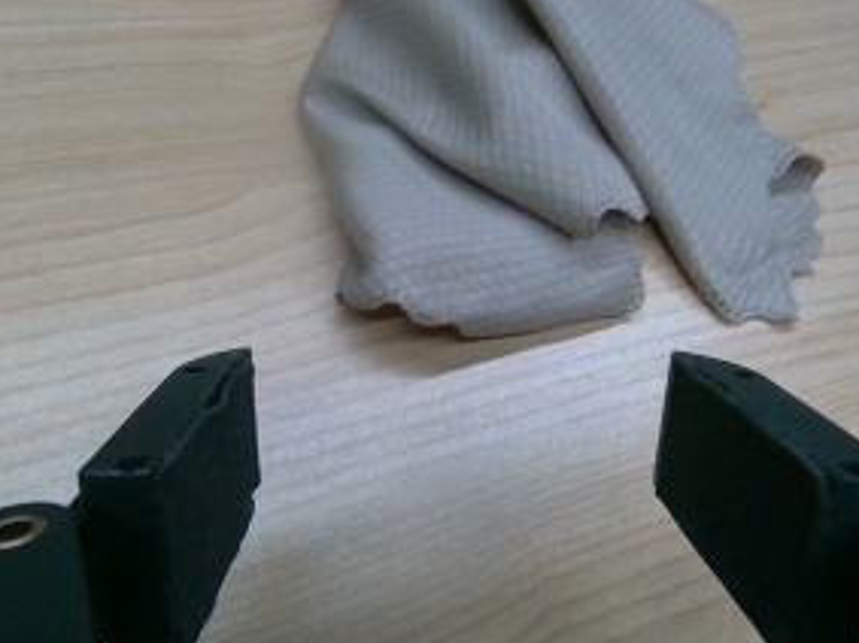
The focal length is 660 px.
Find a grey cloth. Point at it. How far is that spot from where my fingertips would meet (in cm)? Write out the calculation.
Where the fingertips would meet: pixel (451, 402), depth ≈ 11.4 cm
Grey cloth: pixel (529, 119), depth ≈ 15.1 cm
Forward = object depth - fingertip depth = 15.1 - 11.4 = 3.7 cm
Right of the fingertips ≈ 2.1 cm
Down from the fingertips ≈ -6.2 cm
Total distance = √(forward² + right² + down²) = √(3.7² + 2.1² + (-6.2)²) = 7.5 cm
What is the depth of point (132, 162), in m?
0.17
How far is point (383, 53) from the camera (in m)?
0.18
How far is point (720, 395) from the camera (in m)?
0.08
